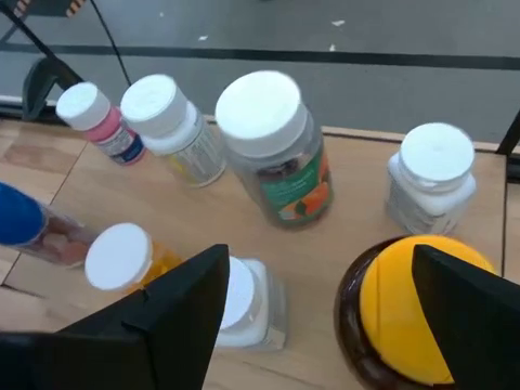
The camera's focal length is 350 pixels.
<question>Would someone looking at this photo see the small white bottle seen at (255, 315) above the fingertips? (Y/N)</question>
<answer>N</answer>
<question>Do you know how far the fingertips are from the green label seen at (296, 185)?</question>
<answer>about 116 mm</answer>
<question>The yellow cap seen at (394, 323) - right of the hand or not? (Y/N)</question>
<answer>Y</answer>
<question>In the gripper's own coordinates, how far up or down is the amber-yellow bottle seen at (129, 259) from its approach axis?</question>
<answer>down by 62 mm</answer>
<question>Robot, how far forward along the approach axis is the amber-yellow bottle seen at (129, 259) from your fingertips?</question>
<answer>about 103 mm</answer>
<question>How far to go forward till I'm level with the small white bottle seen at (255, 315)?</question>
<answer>about 59 mm</answer>
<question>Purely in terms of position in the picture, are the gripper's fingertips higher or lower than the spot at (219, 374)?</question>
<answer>higher</answer>
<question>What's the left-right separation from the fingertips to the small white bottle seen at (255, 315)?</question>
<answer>left by 30 mm</answer>
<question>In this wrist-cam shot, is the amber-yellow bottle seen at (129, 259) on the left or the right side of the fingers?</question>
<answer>left</answer>
